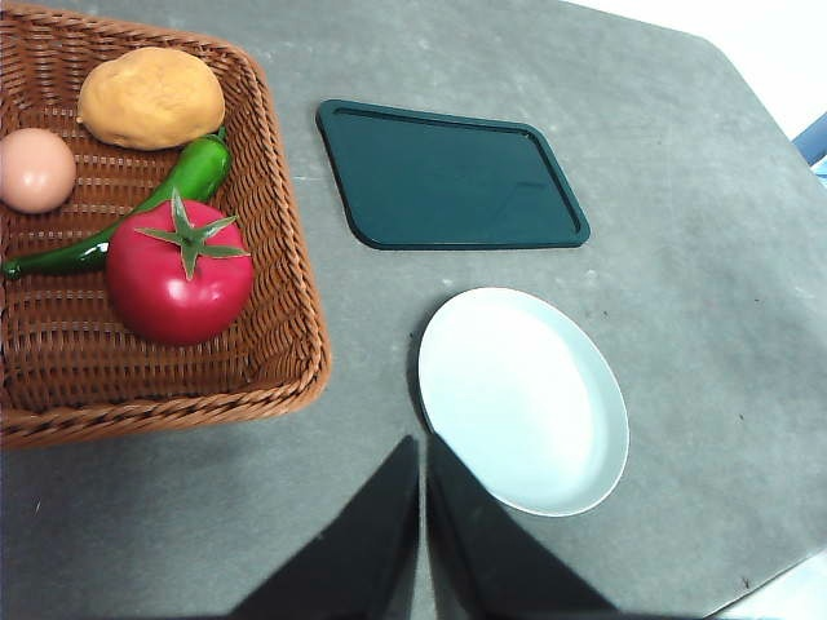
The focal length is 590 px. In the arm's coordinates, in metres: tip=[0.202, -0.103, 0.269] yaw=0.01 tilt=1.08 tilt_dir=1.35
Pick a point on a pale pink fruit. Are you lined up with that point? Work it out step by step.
Pale pink fruit: at (35, 169)
Spot straight below the gripper: below the image
Error right in the image ≈ -0.170 m
Error up in the image ≈ 0.225 m
Image right, in the arm's axes = (cos(yaw), sin(yaw)) = (cos(0.01), sin(0.01)) = (1.000, 0.010)
Image up, in the arm's axes = (-sin(yaw), cos(yaw)) = (-0.010, 1.000)
Move = error right × image right + error up × image up = -0.170 × (1.000, 0.010) + 0.225 × (-0.010, 1.000) = (-0.172, 0.223) m
Goal = tip + move = (0.202, -0.103) + (-0.172, 0.223) = (0.030, 0.120) m
Length of the move = √((-0.172)² + 0.223²) = 0.282 m
Lined up (within 0.02 m)? 0.282 ≥ 0.02, so no
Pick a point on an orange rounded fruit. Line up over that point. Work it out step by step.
Orange rounded fruit: at (150, 97)
Spot straight below the gripper: below the image
Error right in the image ≈ -0.124 m
Error up in the image ≈ 0.290 m
Image right, in the arm's axes = (cos(yaw), sin(yaw)) = (cos(0.01), sin(0.01)) = (1.000, 0.010)
Image up, in the arm's axes = (-sin(yaw), cos(yaw)) = (-0.010, 1.000)
Move = error right × image right + error up × image up = -0.124 × (1.000, 0.010) + 0.290 × (-0.010, 1.000) = (-0.127, 0.289) m
Goal = tip + move = (0.202, -0.103) + (-0.127, 0.289) = (0.075, 0.186) m
Length of the move = √((-0.127)² + 0.289²) = 0.316 m
Lined up already (within 0.02 m)? 0.316 ≥ 0.02, so no
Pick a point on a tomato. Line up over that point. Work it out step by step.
Tomato: at (178, 274)
Spot straight below the gripper: below the image
Error right in the image ≈ -0.075 m
Error up in the image ≈ 0.157 m
Image right, in the arm's axes = (cos(yaw), sin(yaw)) = (cos(0.01), sin(0.01)) = (1.000, 0.010)
Image up, in the arm's axes = (-sin(yaw), cos(yaw)) = (-0.010, 1.000)
Move = error right × image right + error up × image up = -0.075 × (1.000, 0.010) + 0.157 × (-0.010, 1.000) = (-0.077, 0.156) m
Goal = tip + move = (0.202, -0.103) + (-0.077, 0.156) = (0.125, 0.053) m
Length of the move = √((-0.077)² + 0.156²) = 0.174 m
Lined up already (within 0.02 m)? 0.174 ≥ 0.02, so no
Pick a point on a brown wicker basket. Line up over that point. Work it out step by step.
Brown wicker basket: at (291, 324)
Spot straight below the gripper: below the image
Error right in the image ≈ -0.010 m
Error up in the image ≈ 0.163 m
Image right, in the arm's axes = (cos(yaw), sin(yaw)) = (cos(0.01), sin(0.01)) = (1.000, 0.010)
Image up, in the arm's axes = (-sin(yaw), cos(yaw)) = (-0.010, 1.000)
Move = error right × image right + error up × image up = -0.010 × (1.000, 0.010) + 0.163 × (-0.010, 1.000) = (-0.012, 0.163) m
Goal = tip + move = (0.202, -0.103) + (-0.012, 0.163) = (0.190, 0.060) m
Length of the move = √((-0.012)² + 0.163²) = 0.163 m
Lined up already (within 0.02 m)? 0.163 ≥ 0.02, so no
